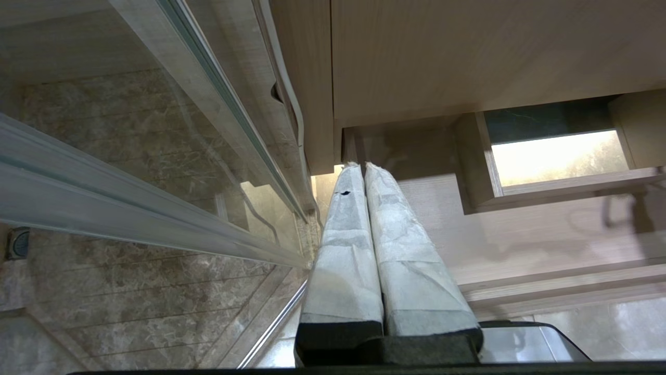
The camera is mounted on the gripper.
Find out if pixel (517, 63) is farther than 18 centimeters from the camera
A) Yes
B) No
A

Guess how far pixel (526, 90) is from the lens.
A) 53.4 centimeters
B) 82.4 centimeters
A

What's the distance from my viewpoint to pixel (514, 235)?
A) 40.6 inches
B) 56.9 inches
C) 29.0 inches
C

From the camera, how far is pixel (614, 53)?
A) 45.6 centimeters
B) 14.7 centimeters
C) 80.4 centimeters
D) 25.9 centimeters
A

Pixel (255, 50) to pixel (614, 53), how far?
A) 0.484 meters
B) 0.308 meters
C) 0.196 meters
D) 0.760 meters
A

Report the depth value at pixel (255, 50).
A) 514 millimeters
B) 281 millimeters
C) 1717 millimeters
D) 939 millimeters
B

